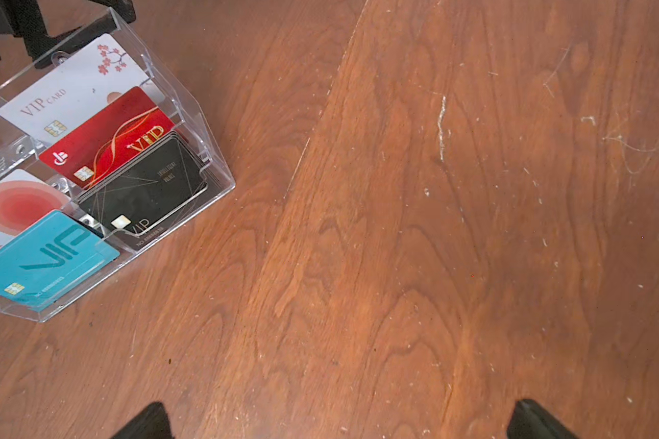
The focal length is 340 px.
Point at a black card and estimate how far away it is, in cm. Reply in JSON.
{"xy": [132, 202], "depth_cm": 26.4}
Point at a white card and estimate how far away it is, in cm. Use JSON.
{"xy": [68, 96], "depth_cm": 23.0}
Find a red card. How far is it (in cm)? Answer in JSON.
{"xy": [129, 125], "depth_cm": 24.3}
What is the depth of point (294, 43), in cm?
32.3
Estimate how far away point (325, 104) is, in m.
0.292
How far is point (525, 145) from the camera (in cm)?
23.9
